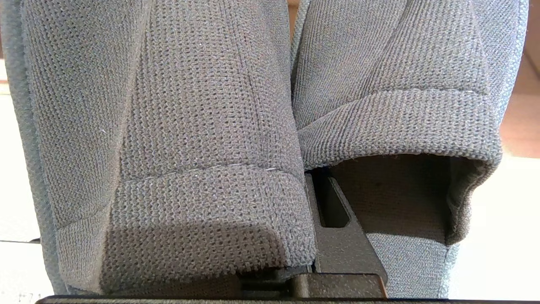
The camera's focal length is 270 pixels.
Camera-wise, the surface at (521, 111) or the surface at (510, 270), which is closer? The surface at (510, 270).
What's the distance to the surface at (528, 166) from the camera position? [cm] 82.8cm.
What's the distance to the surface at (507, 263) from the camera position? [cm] 68.8cm.
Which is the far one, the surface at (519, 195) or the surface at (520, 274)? The surface at (519, 195).
